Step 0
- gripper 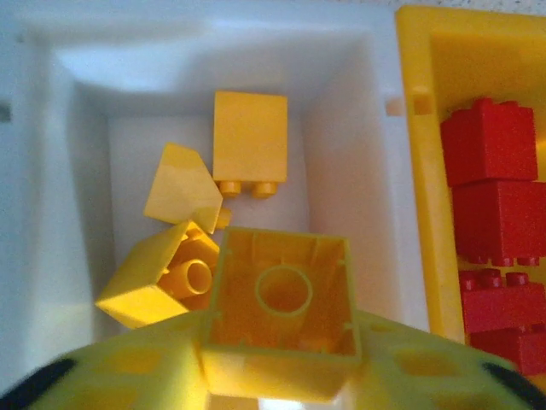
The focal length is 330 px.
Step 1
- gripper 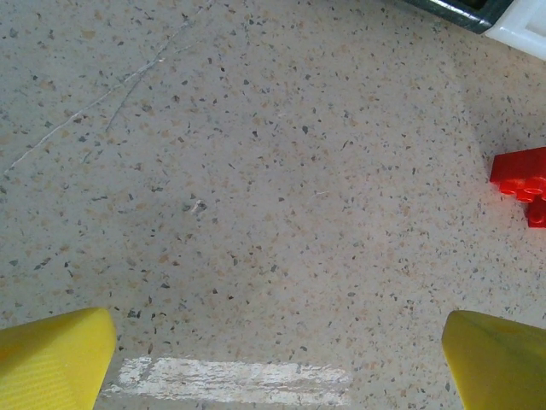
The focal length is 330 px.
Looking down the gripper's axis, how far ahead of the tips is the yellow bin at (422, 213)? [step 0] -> 2.5 centimetres.
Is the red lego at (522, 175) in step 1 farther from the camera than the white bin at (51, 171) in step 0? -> Yes.
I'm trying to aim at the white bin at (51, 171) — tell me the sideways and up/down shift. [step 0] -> 6.8 centimetres left; 3.7 centimetres up.
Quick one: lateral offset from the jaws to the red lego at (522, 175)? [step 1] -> 14.6 centimetres right.
